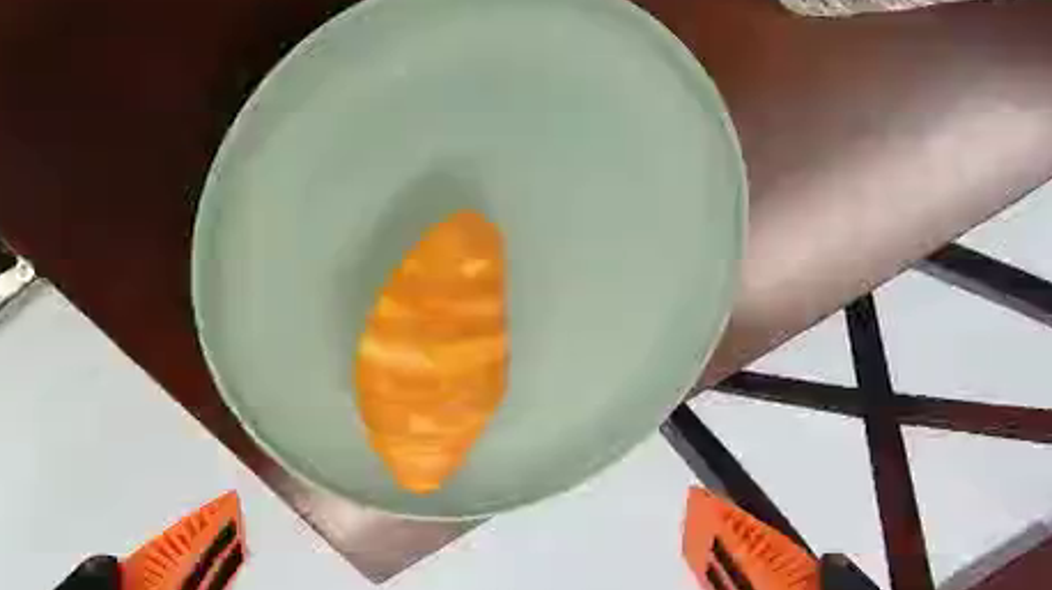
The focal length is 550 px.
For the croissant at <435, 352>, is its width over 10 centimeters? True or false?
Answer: false
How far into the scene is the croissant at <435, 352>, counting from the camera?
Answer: The croissant at <435, 352> has a depth from the camera of 0.232 meters.
